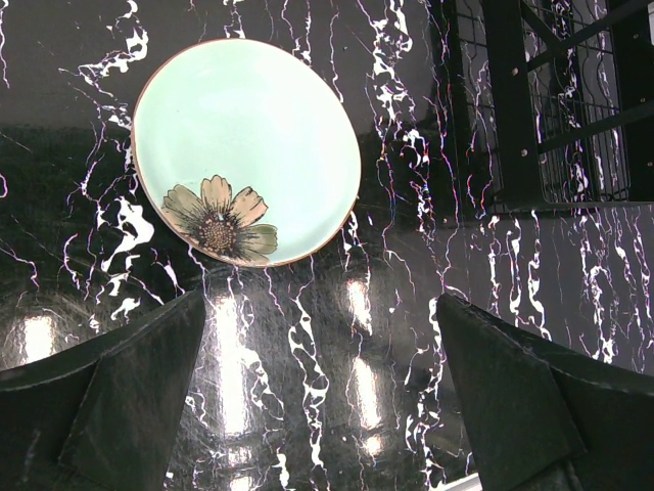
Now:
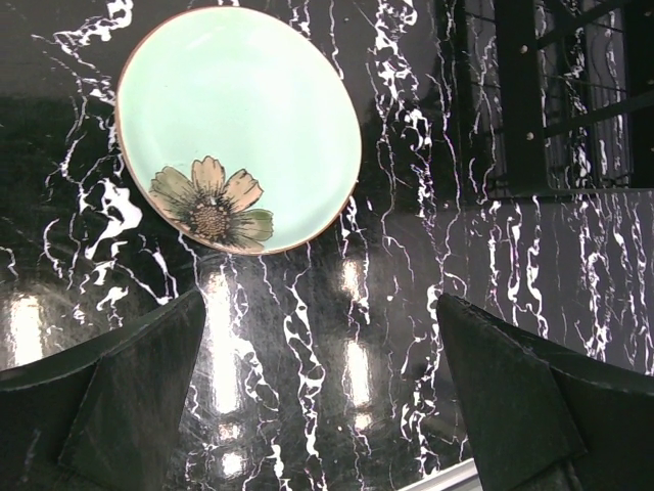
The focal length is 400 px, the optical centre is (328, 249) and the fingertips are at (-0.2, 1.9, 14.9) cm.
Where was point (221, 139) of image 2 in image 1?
[228, 159]
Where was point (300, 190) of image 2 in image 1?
[303, 206]
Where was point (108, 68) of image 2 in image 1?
[125, 96]
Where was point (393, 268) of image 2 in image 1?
[395, 281]
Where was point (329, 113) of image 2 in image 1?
[329, 134]
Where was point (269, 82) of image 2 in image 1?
[272, 106]
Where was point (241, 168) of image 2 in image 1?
[247, 186]
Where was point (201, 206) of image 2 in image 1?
[209, 221]
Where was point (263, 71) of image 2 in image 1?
[267, 96]
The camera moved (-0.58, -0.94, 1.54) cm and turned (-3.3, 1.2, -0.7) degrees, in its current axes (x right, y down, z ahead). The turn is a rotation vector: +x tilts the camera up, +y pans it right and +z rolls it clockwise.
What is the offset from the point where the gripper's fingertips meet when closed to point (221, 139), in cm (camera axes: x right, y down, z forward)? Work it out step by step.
In image 1: (228, 159)
Lens distortion: small
Without the rotation = (228, 159) rotated by (3.3, -1.2, 0.7) degrees = (219, 133)
Shift in y = 133 - 139 = -6 px, too small to triangulate
Depth ~ 32.0 cm
Right of the camera = (x - centre x) * depth / focal length = (221 - 328) * 32.0 / 400 = -8.6 cm
Down from the camera = (y - centre y) * depth / focal length = (139 - 249) * 32.0 / 400 = -8.8 cm
From the fingertips = (right, down, depth) - fingertips = (-8.6, -8.8, 32.0) - (-0.2, 1.9, 14.9) = (-8.4, -10.7, 17.1) cm
Would the fingertips close on that exact spot? no
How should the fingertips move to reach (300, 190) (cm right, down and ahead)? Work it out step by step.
In image 1: (303, 206)
Lens distortion: small
Without the rotation = (303, 206) rotated by (3.3, -1.2, 0.7) degrees = (295, 182)
Shift in y = 182 - 190 = -8 px, too small to triangulate
Depth ~ 34.8 cm
Right of the camera = (x - centre x) * depth / focal length = (300 - 328) * 34.8 / 400 = -2.4 cm
Down from the camera = (y - centre y) * depth / focal length = (190 - 249) * 34.8 / 400 = -5.1 cm
From the fingertips = (right, down, depth) - fingertips = (-2.4, -5.1, 34.8) - (-0.2, 1.9, 14.9) = (-2.2, -7.0, 19.9) cm
Would the fingertips close on that exact spot? no
